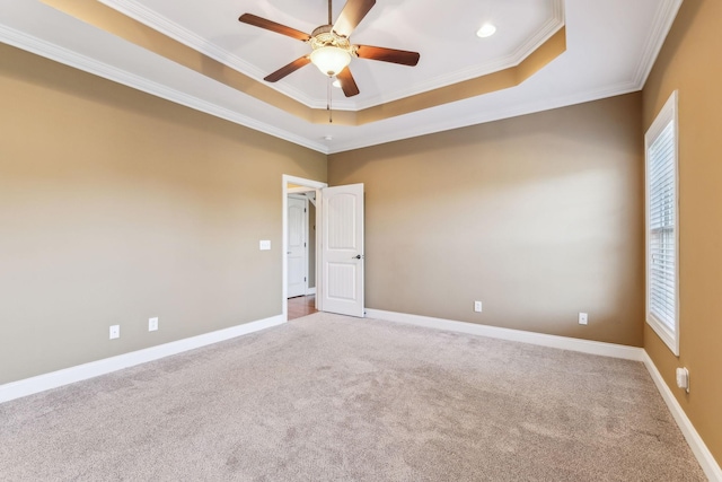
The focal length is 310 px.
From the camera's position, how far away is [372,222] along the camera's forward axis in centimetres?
491

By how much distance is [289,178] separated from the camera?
185 inches

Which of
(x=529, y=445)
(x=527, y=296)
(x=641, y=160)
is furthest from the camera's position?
(x=527, y=296)

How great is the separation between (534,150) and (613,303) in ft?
6.07

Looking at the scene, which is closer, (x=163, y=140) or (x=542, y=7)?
(x=542, y=7)

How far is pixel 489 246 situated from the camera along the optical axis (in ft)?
12.9

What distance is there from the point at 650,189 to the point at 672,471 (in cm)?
234

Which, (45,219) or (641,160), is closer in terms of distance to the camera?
(45,219)

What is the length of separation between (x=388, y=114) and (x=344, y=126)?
0.65 m

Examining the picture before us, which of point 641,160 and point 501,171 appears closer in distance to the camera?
point 641,160

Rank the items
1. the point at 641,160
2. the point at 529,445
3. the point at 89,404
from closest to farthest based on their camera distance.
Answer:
1. the point at 529,445
2. the point at 89,404
3. the point at 641,160

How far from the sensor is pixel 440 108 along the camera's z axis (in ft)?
12.3

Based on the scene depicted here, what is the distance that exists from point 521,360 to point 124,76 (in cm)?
473

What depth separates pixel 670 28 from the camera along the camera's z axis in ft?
7.00

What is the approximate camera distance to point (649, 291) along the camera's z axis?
9.62 ft

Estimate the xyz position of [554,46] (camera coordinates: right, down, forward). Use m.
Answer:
(1.68, -1.69, 2.70)

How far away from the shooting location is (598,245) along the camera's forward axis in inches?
129

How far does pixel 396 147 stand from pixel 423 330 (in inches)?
106

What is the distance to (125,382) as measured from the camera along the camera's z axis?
2662 mm

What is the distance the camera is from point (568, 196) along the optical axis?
3439 millimetres

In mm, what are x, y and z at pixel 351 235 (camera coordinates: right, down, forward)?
(-154, -91, 4980)

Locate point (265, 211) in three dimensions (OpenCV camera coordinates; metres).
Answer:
(-1.34, -0.41, 4.35)

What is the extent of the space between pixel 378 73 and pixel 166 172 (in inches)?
99.3
